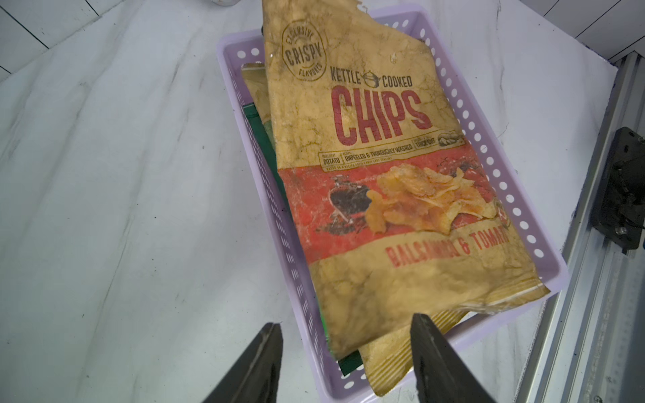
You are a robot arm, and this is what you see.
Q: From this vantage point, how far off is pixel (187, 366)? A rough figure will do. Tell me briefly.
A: Along the camera's viewing axis, pixel (187, 366) is 222 mm out.
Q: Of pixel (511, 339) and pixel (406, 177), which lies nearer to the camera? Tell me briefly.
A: Of pixel (511, 339) and pixel (406, 177), the shallower in depth is pixel (406, 177).
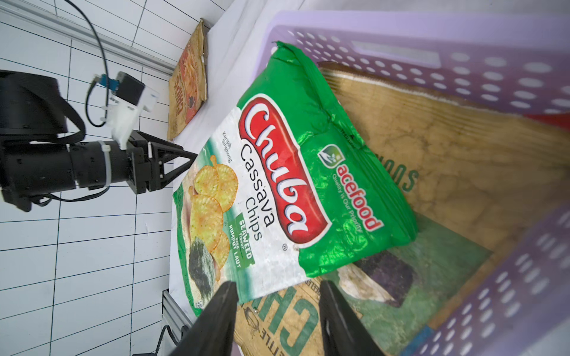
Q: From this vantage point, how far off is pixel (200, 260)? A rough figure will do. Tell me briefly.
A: Along the camera's viewing axis, pixel (200, 260) is 252 mm out.
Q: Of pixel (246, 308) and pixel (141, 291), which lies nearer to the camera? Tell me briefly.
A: Of pixel (246, 308) and pixel (141, 291), the shallower in depth is pixel (246, 308).
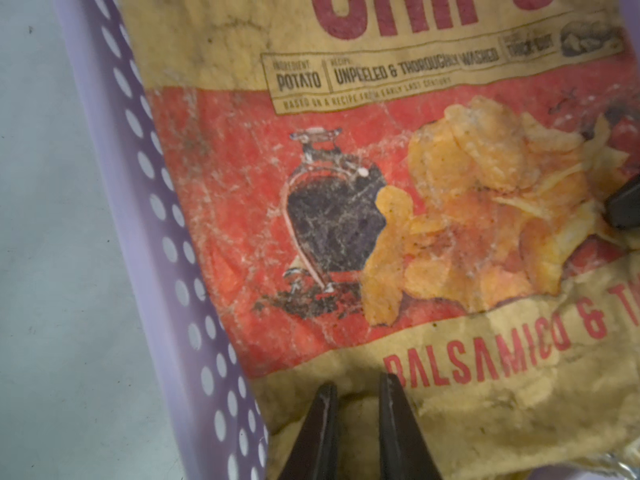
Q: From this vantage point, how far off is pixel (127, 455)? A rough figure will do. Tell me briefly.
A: Along the camera's viewing axis, pixel (127, 455) is 143 mm out.
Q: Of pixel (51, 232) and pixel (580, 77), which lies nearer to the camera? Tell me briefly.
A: Of pixel (51, 232) and pixel (580, 77), the shallower in depth is pixel (580, 77).
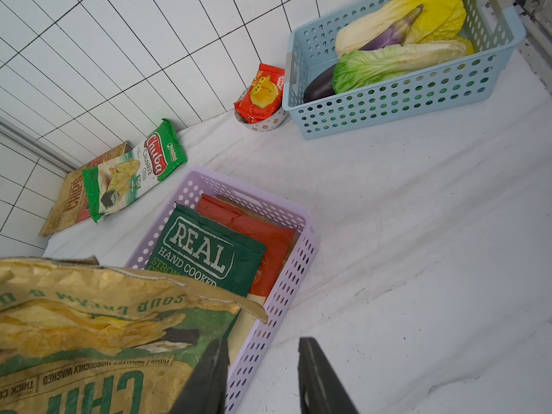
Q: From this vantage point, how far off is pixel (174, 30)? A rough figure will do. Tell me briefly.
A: Along the camera's viewing axis, pixel (174, 30) is 495 mm out.
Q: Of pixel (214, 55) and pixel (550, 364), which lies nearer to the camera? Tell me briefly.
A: Of pixel (214, 55) and pixel (550, 364), the shallower in depth is pixel (550, 364).
